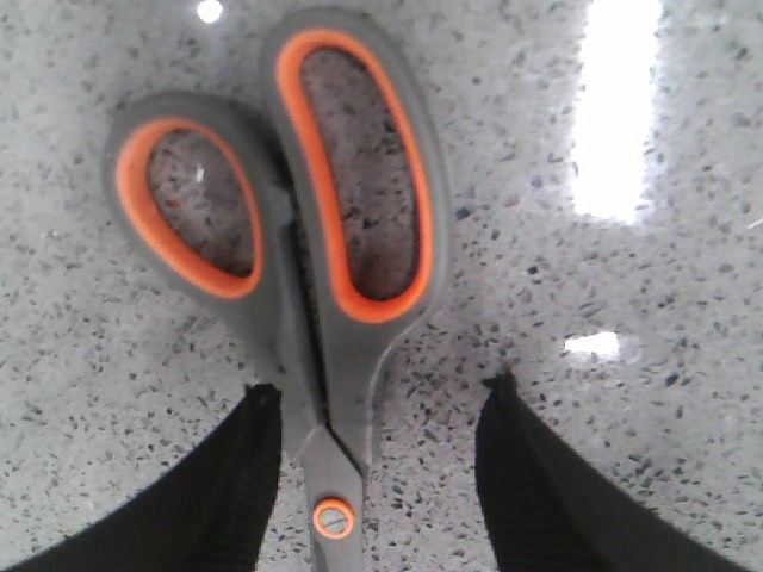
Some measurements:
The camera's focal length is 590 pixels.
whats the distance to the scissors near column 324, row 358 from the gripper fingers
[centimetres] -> 2.9 cm.
